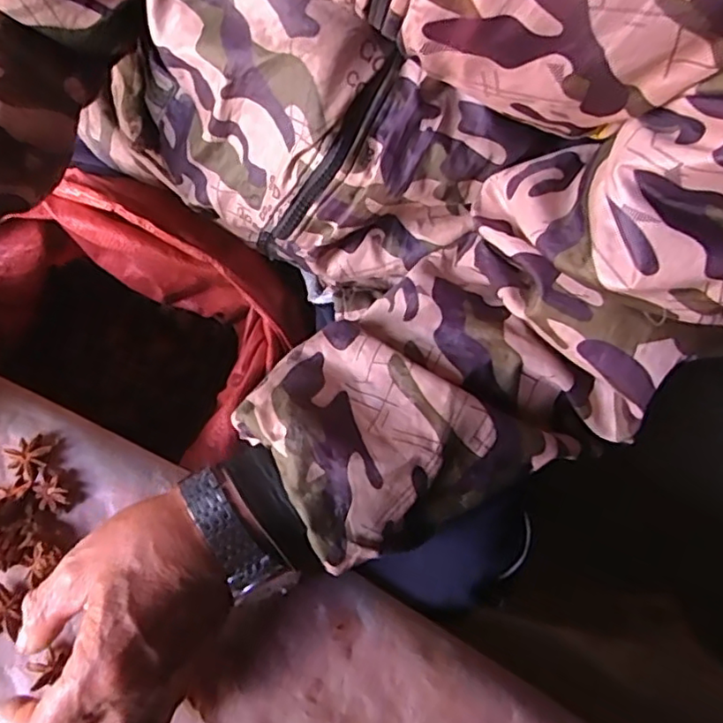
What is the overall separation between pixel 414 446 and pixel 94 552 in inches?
6.29

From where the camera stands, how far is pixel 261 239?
459 millimetres

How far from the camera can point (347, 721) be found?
0.333 meters

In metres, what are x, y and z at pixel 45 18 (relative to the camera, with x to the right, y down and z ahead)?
(-0.175, -0.189, 0.316)

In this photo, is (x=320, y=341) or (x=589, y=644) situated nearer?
(x=320, y=341)

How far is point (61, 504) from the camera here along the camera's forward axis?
346mm

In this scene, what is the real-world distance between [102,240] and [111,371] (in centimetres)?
16.4

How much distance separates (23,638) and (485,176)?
1.128ft

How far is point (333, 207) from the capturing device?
33.7cm

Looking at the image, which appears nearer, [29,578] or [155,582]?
[155,582]

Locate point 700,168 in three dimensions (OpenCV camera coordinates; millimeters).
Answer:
(120, -69, 226)

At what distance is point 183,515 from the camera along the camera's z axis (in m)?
0.281

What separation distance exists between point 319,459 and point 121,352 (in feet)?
1.306

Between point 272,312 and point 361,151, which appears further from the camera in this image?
point 272,312

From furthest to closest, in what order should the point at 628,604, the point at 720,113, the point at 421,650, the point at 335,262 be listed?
the point at 628,604
the point at 335,262
the point at 421,650
the point at 720,113

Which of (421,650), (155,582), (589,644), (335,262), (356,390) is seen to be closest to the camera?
(155,582)

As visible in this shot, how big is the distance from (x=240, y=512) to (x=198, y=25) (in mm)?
259

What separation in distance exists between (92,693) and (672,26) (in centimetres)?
33.2

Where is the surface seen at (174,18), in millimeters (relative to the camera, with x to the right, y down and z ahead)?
(-105, -191, 325)

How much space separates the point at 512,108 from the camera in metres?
0.262

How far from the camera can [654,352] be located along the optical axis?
299 mm

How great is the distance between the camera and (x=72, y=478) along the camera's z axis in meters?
0.353

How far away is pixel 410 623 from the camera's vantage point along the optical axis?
1.142 ft
